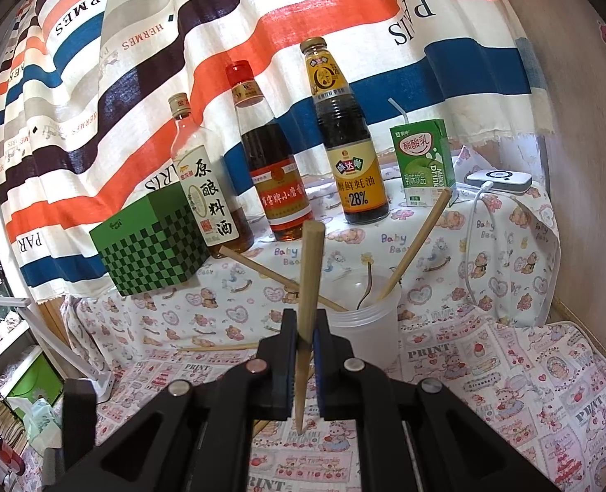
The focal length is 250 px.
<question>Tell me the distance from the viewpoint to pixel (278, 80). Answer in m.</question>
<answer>0.286</answer>
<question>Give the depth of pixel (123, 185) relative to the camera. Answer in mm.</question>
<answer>368</answer>
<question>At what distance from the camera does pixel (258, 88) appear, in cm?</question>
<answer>28.0</answer>
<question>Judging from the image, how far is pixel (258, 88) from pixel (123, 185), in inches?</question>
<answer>11.8</answer>
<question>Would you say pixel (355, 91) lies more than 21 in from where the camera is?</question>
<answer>no</answer>
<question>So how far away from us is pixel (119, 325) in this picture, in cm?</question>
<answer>42.6</answer>
